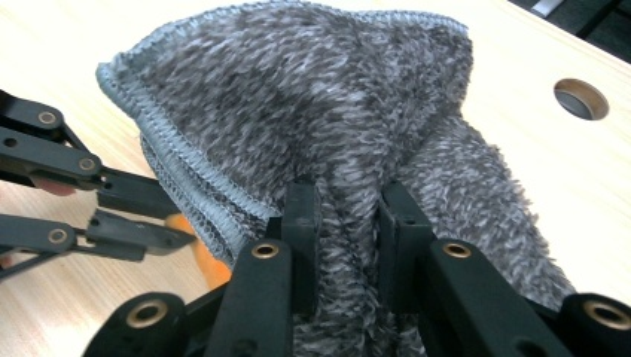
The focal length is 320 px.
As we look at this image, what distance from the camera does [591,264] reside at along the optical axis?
0.225 m

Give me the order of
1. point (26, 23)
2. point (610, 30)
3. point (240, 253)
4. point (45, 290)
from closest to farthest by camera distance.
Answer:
point (240, 253) → point (45, 290) → point (26, 23) → point (610, 30)

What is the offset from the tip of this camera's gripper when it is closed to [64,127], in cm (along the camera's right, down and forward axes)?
(-10.8, -2.7, 1.5)

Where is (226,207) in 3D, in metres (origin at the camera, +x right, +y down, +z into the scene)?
(-0.024, 0.008, 0.090)

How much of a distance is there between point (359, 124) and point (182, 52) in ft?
0.161

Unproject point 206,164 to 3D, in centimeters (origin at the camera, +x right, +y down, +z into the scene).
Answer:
(-3.0, -0.4, 8.8)

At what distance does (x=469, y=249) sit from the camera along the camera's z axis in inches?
2.81

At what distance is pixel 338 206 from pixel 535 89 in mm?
305

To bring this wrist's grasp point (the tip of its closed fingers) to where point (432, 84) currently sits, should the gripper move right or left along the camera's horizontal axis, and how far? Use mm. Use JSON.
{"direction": "right", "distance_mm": 37}

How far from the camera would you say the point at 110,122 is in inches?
9.64

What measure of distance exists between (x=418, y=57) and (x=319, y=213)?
74mm

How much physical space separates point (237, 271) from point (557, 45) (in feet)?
1.352

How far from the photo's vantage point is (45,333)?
0.588 feet

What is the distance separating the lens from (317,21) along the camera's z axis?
0.296ft

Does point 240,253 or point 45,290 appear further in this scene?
point 45,290

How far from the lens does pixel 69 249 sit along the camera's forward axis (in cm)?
11.6

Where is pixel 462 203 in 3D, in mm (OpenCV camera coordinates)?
(58, 10, 128)

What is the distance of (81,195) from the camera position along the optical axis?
0.712 feet

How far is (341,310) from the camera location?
8.6 cm

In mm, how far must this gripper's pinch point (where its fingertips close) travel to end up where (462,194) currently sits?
53

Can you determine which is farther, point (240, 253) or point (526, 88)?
point (526, 88)

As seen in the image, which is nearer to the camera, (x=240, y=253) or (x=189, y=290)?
(x=240, y=253)

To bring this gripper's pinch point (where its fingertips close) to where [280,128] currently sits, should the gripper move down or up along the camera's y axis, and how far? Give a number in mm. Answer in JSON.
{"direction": "up", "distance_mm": 20}

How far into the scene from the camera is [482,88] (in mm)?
295

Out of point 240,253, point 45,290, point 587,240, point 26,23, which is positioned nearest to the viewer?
point 240,253

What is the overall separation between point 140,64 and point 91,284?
170mm

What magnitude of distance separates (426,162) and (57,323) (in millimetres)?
217
